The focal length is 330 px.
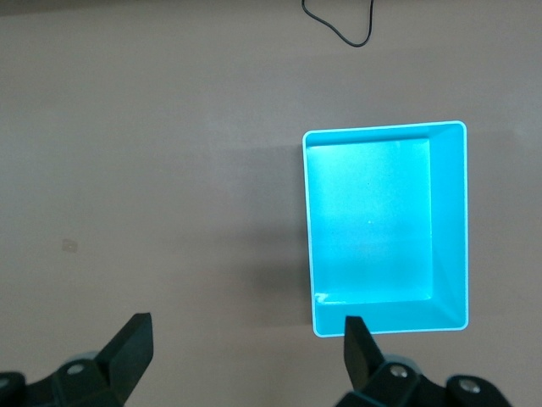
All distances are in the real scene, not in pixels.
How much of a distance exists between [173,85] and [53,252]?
391 mm

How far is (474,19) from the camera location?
21.95 inches

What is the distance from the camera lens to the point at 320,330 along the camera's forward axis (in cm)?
52.2

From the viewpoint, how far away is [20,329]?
2.100ft

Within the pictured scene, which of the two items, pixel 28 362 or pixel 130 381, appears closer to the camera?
pixel 130 381

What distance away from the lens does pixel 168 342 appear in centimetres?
63.1

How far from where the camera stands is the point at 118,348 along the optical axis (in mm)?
119

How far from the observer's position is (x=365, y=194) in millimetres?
591

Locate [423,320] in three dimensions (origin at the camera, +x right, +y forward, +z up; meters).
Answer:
(0.245, 0.530, -0.187)

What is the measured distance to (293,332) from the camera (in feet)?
2.033

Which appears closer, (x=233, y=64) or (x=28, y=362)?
(x=233, y=64)

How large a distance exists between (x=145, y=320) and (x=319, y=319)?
460mm

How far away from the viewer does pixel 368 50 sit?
569 millimetres

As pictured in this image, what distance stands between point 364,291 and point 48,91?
68.8 cm

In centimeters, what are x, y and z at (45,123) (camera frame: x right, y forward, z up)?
(-42.2, 60.2, 15.1)

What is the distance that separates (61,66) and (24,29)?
0.090 m

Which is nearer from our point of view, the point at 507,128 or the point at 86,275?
the point at 507,128

